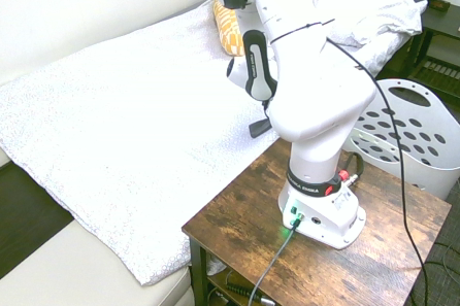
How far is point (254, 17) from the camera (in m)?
1.050
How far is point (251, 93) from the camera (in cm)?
120.8
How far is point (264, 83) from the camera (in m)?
1.175
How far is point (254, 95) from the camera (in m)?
1.208
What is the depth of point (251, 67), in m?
1.139
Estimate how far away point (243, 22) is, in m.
1.068
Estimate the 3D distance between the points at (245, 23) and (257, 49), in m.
0.078
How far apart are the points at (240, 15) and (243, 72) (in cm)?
25.8
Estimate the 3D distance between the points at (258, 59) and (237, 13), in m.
0.134
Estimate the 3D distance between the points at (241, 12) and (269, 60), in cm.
22.5
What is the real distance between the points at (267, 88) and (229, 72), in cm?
16.5
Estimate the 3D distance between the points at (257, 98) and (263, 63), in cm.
13.1
